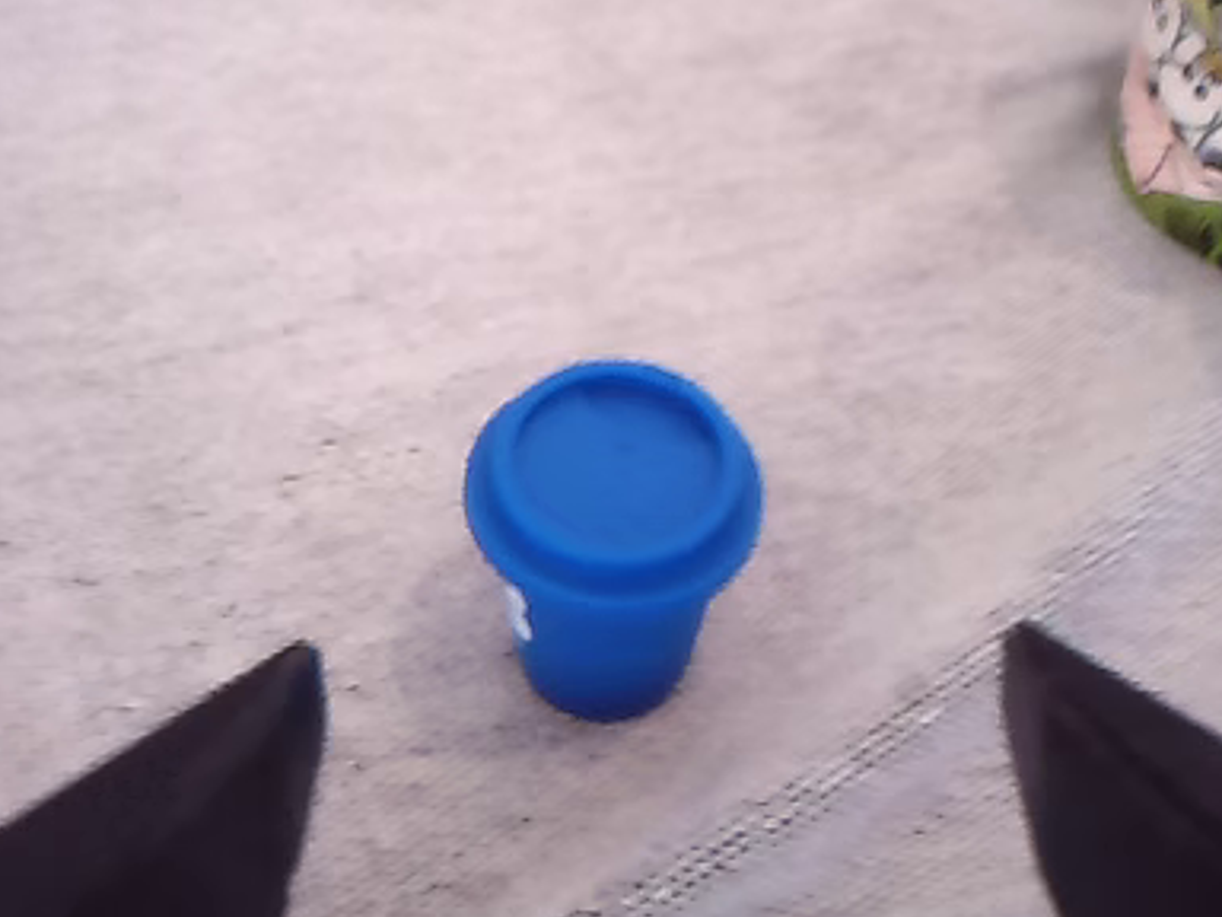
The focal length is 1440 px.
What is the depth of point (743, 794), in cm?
18.4
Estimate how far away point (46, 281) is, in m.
0.244
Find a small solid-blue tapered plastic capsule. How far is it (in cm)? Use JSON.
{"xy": [615, 536], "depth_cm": 16.5}
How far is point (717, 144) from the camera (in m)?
0.276
